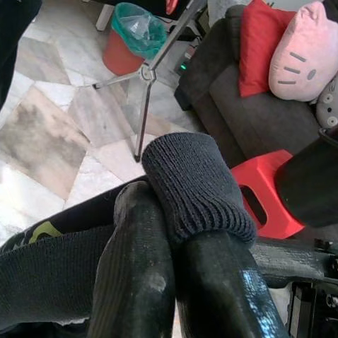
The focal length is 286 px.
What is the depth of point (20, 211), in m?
0.915
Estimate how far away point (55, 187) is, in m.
1.012
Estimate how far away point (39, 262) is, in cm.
11.7
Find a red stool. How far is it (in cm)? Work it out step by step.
Position in the image: (269, 199)
Edge pixels: (258, 155), (291, 235)
Apparent span = sqrt((291 - 258)^2 + (235 - 155)^2) = 87 px
Actual span: about 28.0 cm
Distance from the camera = focal length * actual span / apparent span = 286 * 28.0 / 87 = 92.0 cm
